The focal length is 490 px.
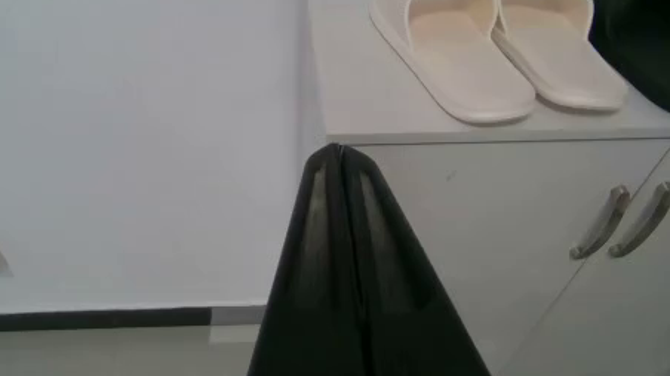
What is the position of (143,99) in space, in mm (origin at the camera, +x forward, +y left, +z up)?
(640, 264, 120)

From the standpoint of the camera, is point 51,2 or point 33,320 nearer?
point 51,2

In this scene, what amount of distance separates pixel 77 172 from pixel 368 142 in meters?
0.559

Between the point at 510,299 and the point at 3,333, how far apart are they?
40.38 inches

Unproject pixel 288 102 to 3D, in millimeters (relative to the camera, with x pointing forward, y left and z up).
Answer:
(670, 68, 118)

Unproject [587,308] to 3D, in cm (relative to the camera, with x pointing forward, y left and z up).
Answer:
(57.1, -28.5, -13.8)

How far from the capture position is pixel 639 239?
0.457m

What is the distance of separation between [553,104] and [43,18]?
558mm

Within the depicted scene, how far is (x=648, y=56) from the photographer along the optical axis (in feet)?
1.367

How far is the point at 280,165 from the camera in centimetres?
74.9

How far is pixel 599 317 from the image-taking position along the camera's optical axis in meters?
0.589

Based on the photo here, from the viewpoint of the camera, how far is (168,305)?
3.254ft

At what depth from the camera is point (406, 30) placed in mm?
398

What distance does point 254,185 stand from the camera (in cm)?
77.4

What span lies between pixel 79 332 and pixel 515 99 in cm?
101.4

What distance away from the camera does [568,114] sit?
14.73 inches

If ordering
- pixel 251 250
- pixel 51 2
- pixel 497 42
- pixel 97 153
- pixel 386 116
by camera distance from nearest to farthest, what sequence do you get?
1. pixel 386 116
2. pixel 497 42
3. pixel 51 2
4. pixel 97 153
5. pixel 251 250

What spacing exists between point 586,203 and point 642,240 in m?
0.077

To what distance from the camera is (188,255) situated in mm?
884

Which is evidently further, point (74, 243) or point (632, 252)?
point (74, 243)

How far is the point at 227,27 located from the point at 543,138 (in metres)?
0.395

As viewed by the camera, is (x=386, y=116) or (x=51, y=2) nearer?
(x=386, y=116)

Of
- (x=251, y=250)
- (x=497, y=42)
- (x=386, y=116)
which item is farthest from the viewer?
(x=251, y=250)
